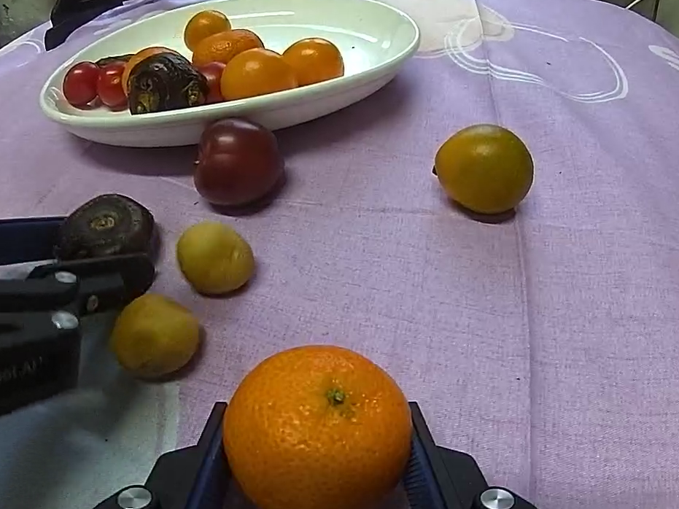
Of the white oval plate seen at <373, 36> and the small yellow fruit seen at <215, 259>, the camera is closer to the small yellow fruit.
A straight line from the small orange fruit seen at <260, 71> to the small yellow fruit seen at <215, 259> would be 10 centimeters long.
